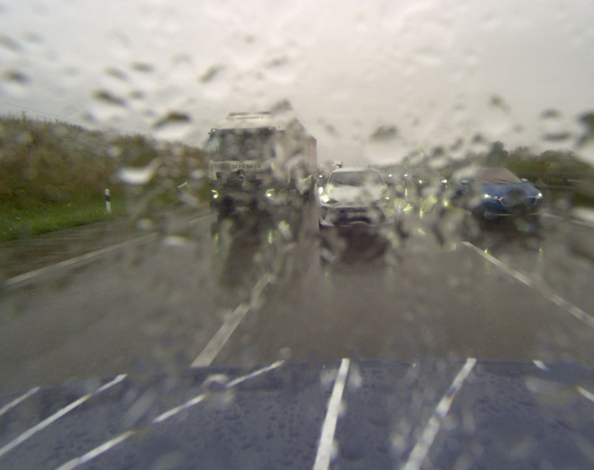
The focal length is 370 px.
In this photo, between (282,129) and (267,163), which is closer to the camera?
(267,163)

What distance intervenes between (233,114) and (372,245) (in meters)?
9.90

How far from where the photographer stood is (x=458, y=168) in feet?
85.0

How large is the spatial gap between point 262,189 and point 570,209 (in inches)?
396

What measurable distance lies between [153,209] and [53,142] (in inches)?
335

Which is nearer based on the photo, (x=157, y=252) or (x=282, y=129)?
(x=157, y=252)

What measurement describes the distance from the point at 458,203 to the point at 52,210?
51.2ft

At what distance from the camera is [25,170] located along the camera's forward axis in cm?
1698

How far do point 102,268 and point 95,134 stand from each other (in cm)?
2281

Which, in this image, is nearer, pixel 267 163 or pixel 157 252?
pixel 157 252

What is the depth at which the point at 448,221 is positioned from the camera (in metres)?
10.8

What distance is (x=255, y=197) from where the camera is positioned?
13043 mm

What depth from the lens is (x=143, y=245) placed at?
32.0 ft

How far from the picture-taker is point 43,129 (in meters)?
22.1

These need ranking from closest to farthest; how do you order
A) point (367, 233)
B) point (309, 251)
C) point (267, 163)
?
point (309, 251) → point (367, 233) → point (267, 163)

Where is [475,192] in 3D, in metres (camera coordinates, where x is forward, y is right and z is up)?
(9.85, 5.06, 1.16)

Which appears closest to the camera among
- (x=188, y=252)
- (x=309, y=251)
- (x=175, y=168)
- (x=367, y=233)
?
(x=309, y=251)

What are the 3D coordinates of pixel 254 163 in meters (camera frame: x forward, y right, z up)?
(12.84, -1.36, 2.47)

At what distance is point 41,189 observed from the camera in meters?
16.4

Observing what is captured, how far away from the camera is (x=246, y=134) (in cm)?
1291

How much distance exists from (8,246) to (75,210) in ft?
21.1

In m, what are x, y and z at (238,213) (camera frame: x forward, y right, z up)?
(13.10, -1.88, 0.79)

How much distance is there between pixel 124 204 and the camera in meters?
20.0
